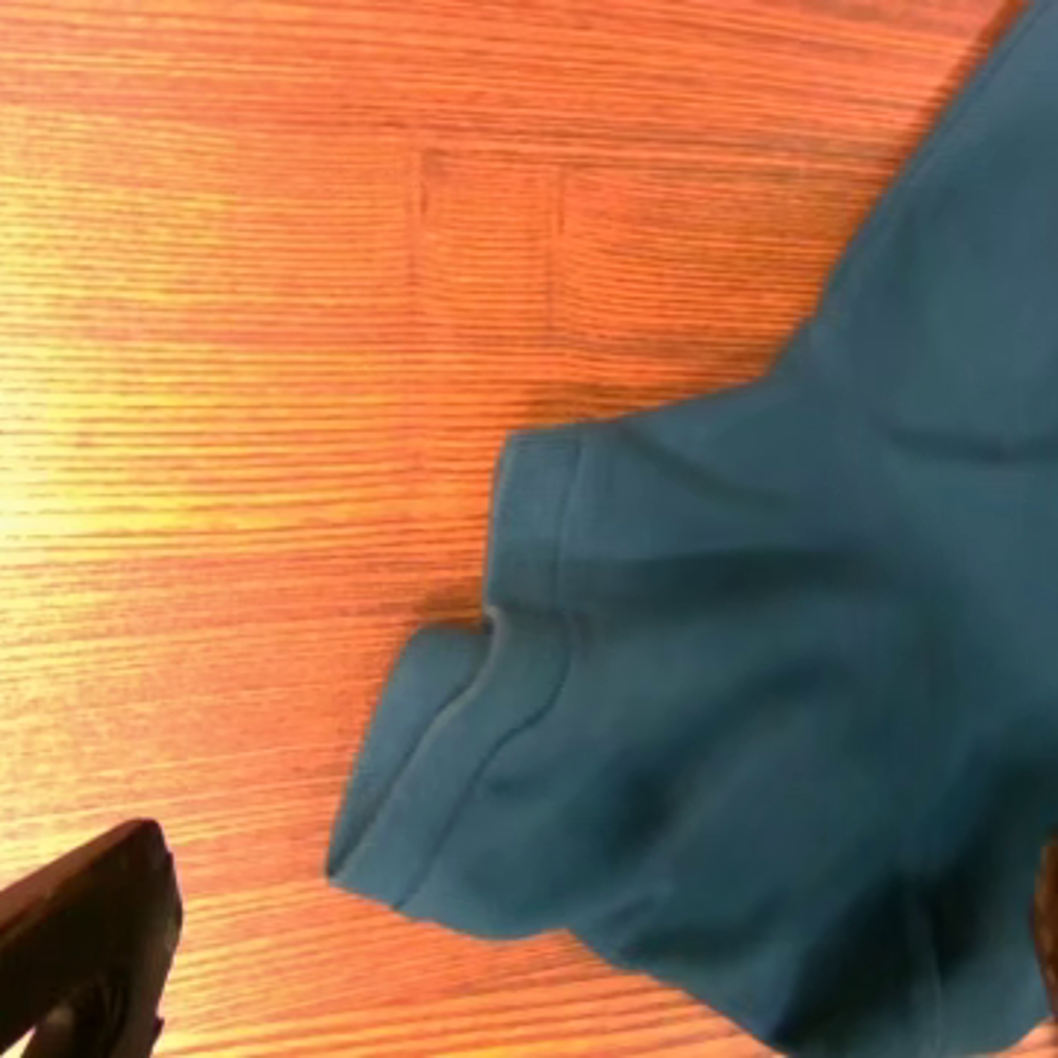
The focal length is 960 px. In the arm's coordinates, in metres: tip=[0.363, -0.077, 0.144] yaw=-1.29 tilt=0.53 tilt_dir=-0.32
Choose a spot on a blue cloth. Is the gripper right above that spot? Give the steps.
Blue cloth: pixel (1000, 583)
Where the gripper would land: (421, 649)
Gap right in the picture ≈ 0.179 m
Gap up in the picture ≈ 0.013 m
Picture right, in the arm's axes = (cos(yaw), sin(yaw)) = (cos(-1.29), sin(-1.29)) = (0.277, -0.961)
Picture up, in the arm's axes = (-sin(yaw), cos(yaw)) = (0.961, 0.277)
Move = gap right * picture right + gap up * picture up = 0.179 * (0.277, -0.961) + 0.013 * (0.961, 0.277) = (0.062, -0.168) m
Target = tip + move = (0.363, -0.077) + (0.062, -0.168) = (0.425, -0.245) m
Distance to move = sqrt(0.062^2 + (-0.168)^2) = 0.179 m
Lined up (within 0.02 m)? 0.179 >= 0.02, so no
